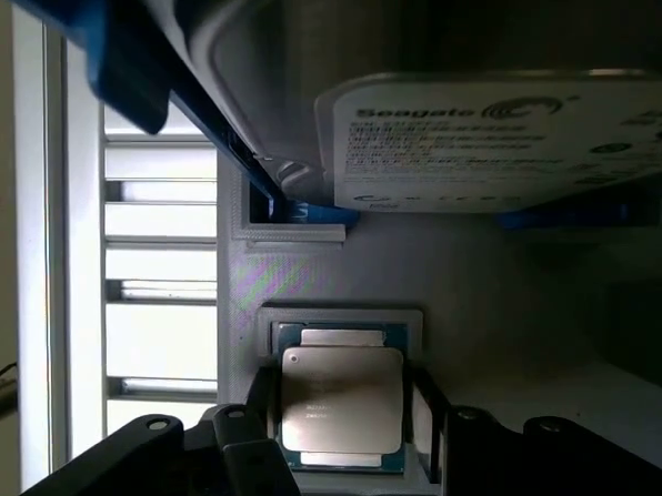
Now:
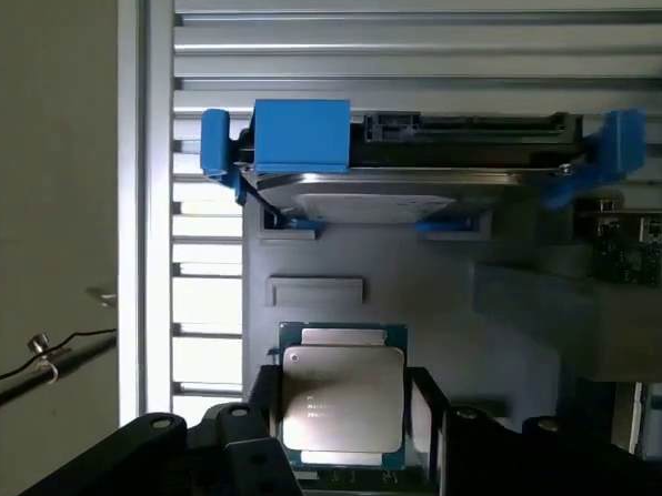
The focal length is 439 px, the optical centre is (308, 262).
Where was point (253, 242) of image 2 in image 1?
[235, 246]
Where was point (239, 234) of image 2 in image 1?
[211, 234]
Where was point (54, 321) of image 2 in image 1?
hidden
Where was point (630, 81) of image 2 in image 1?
out of view
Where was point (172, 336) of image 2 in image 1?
[107, 396]
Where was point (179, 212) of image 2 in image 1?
[115, 197]
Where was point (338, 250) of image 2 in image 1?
[374, 259]
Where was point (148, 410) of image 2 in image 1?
out of view
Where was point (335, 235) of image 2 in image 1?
[373, 235]
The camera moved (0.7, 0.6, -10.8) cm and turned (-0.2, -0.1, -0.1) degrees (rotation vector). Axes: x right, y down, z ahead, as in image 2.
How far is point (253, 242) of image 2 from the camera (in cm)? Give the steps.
Same point in image 1: (235, 246)
Lens distortion: small
With the camera's turn undone = (235, 246) rotated by (0.2, 0.1, 0.1) degrees = (236, 244)
Disparity in x = 236 - 253 = -17 px
Pixels from centre = 236 - 308 = -72 px
Depth = (focal length · move right - pixels from centre · move ahead) / disparity = (439 · 0.7 - (-72) · (-10.8)) / (-17) = (307.3 - 777.6) / (-17) = -470.3 / (-17) = 27.7 cm
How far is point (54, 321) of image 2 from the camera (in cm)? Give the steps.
Same point in image 1: hidden, so can't triangulate
Depth by eye ≈ 118.1 cm
